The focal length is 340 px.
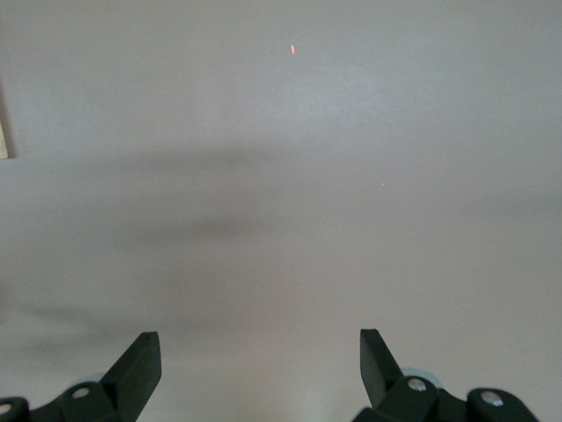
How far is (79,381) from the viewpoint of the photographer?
59.6 centimetres

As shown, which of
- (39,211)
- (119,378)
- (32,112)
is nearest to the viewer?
(119,378)

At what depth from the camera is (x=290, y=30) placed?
17.95 inches

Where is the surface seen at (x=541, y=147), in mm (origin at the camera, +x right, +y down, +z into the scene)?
(381, -96, 496)

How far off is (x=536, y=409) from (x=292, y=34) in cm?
76.4

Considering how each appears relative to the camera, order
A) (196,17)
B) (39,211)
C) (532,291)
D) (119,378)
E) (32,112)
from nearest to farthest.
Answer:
(119,378)
(196,17)
(32,112)
(39,211)
(532,291)

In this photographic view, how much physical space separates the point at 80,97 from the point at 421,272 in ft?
1.89

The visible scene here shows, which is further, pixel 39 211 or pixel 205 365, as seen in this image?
pixel 205 365

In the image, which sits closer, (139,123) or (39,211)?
(139,123)

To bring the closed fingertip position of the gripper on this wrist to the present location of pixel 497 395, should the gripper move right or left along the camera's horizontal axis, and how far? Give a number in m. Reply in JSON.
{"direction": "right", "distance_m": 0.071}

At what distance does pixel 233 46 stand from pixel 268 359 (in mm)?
499

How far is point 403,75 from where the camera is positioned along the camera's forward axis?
471 mm

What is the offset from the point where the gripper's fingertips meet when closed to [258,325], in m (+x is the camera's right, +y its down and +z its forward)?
(-0.031, 0.130, 0.406)

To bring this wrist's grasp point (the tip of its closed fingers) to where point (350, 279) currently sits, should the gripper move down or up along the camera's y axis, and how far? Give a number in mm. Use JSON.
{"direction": "down", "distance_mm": 48}

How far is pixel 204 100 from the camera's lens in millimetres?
478

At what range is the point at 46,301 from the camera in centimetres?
55.6

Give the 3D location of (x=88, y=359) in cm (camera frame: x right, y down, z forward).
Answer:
(-33.9, 25.5, 58.5)

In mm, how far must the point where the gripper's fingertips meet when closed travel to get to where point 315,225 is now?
369

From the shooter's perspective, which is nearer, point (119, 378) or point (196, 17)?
point (119, 378)

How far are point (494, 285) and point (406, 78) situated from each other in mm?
362

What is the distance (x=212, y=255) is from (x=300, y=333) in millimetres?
201

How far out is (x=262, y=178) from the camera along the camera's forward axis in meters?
0.51

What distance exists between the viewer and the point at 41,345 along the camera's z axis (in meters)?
0.58

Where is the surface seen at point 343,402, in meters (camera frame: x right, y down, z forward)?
(0.110, 0.343, 0.611)

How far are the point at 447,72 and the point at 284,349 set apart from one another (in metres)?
0.50

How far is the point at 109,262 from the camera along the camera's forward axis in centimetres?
54.0

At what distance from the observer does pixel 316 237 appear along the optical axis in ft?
1.74
